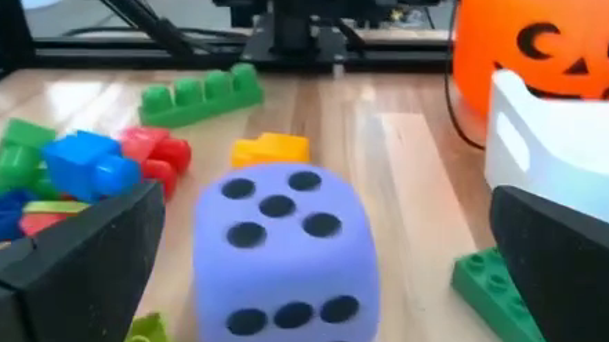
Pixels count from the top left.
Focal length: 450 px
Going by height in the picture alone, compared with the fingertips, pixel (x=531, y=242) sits lower.
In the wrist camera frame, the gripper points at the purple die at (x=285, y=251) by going down.
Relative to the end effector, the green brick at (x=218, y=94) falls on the left.
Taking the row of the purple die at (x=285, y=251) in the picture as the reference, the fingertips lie above it.
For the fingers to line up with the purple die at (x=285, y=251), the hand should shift 0.012 metres left.
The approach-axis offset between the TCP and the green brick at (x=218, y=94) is 0.338 metres.
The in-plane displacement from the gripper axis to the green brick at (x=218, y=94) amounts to 0.081 metres left and 0.075 metres down.
